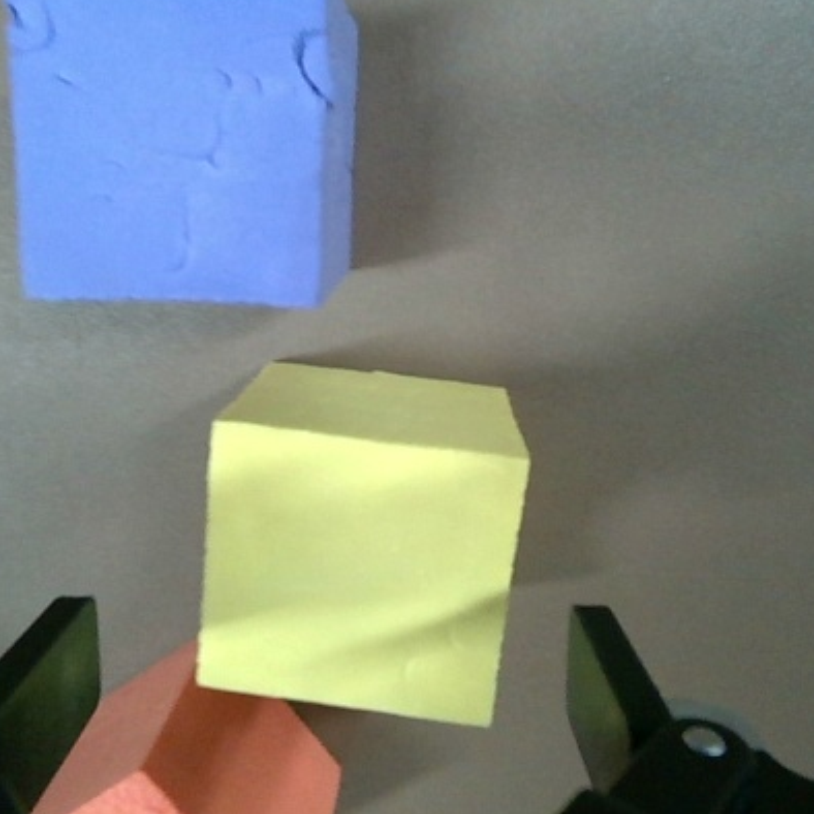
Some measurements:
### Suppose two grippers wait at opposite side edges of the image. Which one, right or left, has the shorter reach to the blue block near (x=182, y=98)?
Left.

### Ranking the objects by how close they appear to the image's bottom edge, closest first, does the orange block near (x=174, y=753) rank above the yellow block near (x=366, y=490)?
Yes.

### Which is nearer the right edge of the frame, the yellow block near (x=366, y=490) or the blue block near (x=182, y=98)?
The yellow block.

